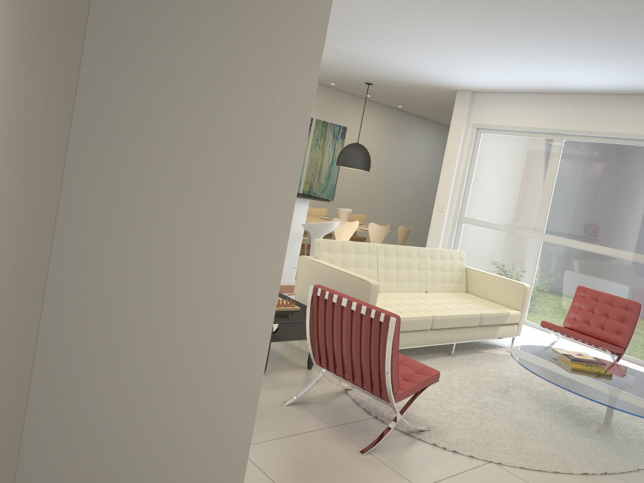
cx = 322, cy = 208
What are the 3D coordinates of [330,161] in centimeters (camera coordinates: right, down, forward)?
(17, -94, 1107)

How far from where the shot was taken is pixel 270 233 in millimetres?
2010

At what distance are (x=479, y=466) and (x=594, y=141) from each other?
5.28 meters

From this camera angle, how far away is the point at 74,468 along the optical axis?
5.53 feet

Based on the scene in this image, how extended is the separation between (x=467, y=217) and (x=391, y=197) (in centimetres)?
396

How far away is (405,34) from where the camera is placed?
241 inches

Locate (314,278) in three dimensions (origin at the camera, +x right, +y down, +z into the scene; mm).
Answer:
(-71, 629, 5030)

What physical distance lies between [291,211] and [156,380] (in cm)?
74

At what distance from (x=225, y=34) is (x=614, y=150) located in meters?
6.61

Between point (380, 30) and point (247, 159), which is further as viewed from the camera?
point (380, 30)

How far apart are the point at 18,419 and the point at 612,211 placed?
23.1 feet

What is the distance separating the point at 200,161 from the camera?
1783 mm

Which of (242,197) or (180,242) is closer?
(180,242)

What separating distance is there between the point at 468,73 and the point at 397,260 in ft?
9.91

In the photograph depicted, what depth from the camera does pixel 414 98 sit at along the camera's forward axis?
10.3 metres

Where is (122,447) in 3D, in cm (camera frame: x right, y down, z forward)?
(-64, 76, 178)

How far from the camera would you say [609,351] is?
5.59 meters

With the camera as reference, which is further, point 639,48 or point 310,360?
point 639,48

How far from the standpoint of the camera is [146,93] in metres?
1.63

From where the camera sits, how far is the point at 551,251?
296 inches

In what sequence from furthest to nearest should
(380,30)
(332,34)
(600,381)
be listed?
(332,34), (380,30), (600,381)

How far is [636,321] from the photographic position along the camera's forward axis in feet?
19.2

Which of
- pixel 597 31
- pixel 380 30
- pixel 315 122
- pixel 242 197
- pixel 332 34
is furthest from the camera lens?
pixel 315 122
